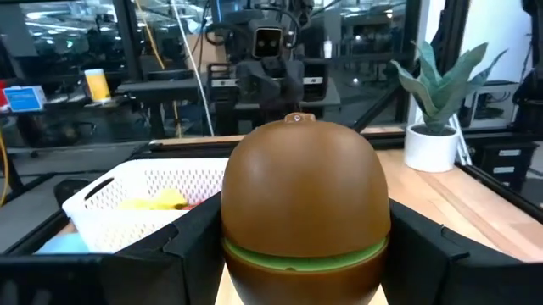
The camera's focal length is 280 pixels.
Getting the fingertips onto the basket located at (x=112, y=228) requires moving 20.0 centimetres left, 13.4 centimetres down and 17.4 centimetres forward.
